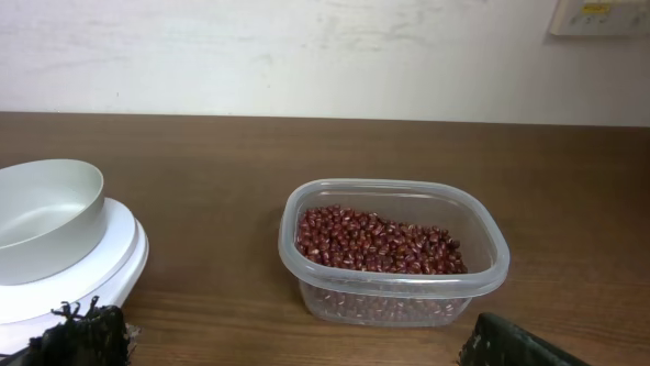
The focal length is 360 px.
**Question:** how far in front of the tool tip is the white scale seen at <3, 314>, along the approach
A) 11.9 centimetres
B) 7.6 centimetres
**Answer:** A

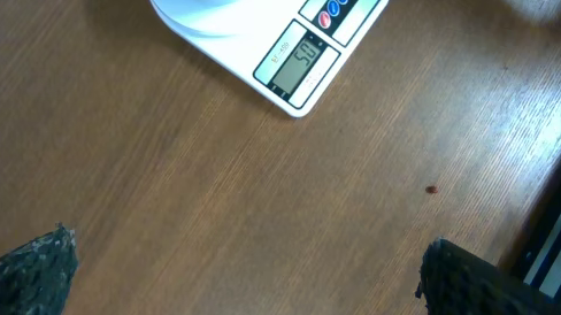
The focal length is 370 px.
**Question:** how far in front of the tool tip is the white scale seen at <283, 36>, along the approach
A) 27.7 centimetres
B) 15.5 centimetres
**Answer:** A

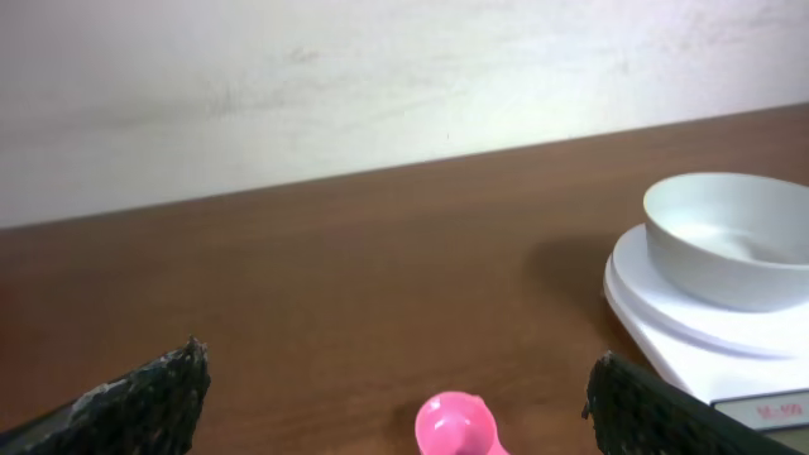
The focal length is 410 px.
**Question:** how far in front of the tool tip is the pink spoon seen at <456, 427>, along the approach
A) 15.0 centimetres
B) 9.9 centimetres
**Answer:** B

